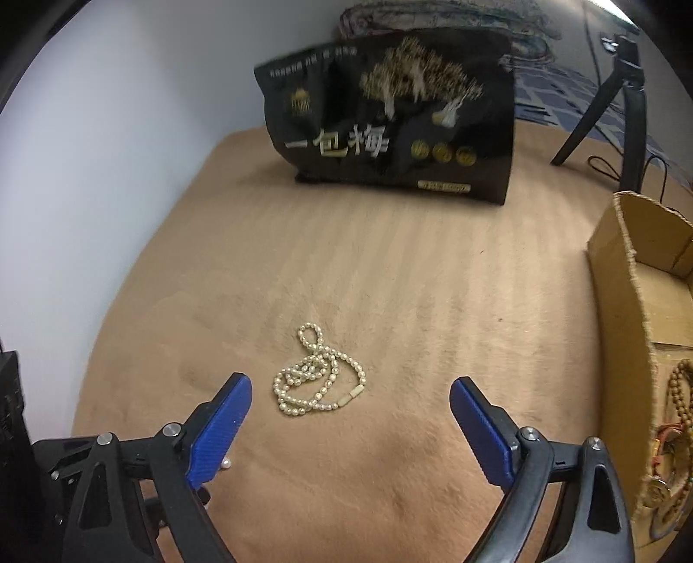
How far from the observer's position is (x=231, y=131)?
1.440ft

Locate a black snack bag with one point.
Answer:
(393, 117)

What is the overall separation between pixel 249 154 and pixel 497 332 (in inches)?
17.09

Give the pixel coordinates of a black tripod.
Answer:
[634,130]

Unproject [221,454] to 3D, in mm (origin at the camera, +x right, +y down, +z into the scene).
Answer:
(-45, 54, 74)

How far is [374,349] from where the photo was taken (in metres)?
0.17

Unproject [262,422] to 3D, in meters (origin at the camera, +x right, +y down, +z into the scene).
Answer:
(-0.058, 0.082, 0.159)

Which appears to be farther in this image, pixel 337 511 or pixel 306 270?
pixel 306 270

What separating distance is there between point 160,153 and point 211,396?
0.42 meters

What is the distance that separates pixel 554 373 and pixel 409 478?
0.11 meters

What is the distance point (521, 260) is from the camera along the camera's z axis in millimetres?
166

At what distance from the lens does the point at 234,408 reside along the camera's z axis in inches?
3.66

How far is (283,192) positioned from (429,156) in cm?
16.8

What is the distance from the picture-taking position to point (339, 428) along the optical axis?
0.479 feet

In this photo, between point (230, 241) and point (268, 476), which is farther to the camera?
point (230, 241)

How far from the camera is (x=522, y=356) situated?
0.14m

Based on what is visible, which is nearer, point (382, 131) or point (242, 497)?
point (242, 497)

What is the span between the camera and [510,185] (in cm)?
20.6

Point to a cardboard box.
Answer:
(623, 276)

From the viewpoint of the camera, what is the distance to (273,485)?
0.14m
